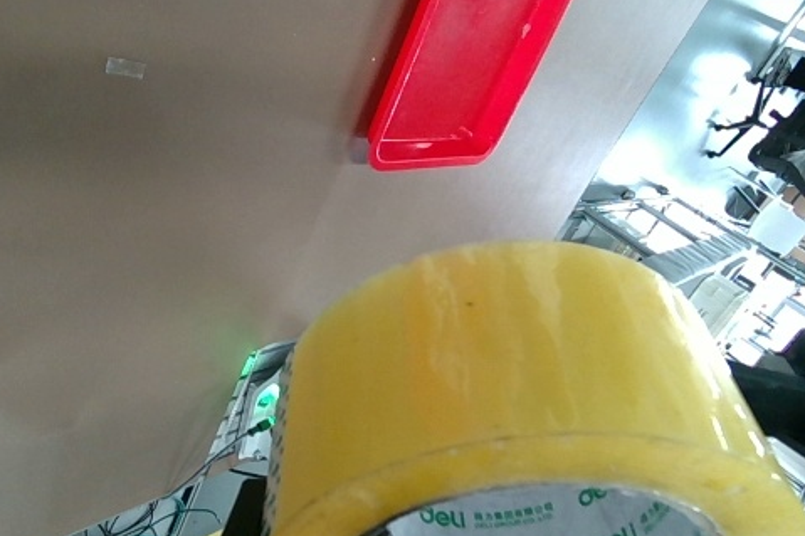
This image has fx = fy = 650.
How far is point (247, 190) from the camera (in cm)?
67.5
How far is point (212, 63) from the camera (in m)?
0.548
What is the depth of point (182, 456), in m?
0.919
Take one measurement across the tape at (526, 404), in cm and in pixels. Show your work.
Actual span: about 9.2 cm
Edges: (273, 451), (767, 444)
Apparent span = sqrt((767 - 273)^2 + (451 - 444)^2) = 494 px
